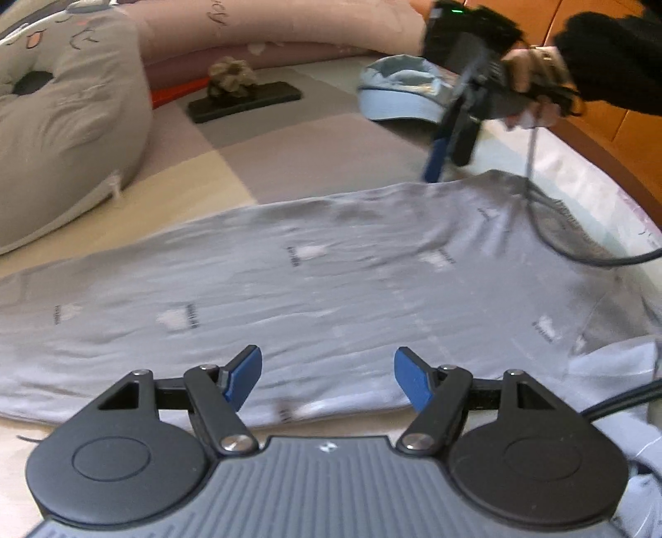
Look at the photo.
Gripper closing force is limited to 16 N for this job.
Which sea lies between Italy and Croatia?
The Adriatic Sea lies between Italy and Croatia.
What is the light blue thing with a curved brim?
A cap
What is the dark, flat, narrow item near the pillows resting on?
It is resting on the checked bedspread.
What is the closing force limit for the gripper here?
16 N
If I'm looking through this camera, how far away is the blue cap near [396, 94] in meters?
The picture puts the blue cap near [396, 94] at a depth of 0.368 m.
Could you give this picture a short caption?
Gripper over laundry on a bed
